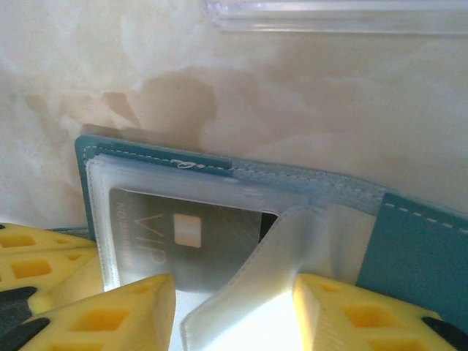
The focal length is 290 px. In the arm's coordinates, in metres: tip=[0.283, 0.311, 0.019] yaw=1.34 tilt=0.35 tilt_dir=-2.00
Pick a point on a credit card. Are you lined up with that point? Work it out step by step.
Credit card: at (186, 234)
Spot straight below the gripper: (236, 287)
Error right in the picture ≈ -0.016 m
Error up in the picture ≈ 0.018 m
Picture right, in the arm's axes = (cos(yaw), sin(yaw)) = (cos(1.34), sin(1.34)) = (0.229, 0.973)
Picture up, in the arm's axes = (-sin(yaw), cos(yaw)) = (-0.973, 0.229)
Move = error right × picture right + error up × picture up = -0.016 × (0.229, 0.973) + 0.018 × (-0.973, 0.229) = (-0.021, -0.011) m
New position = tip + move = (0.283, 0.311) + (-0.021, -0.011) = (0.262, 0.300) m
Length of the move = √((-0.021)² + (-0.011)²) = 0.024 m
Lined up (within 0.02 m)? 0.024 ≥ 0.02, so no
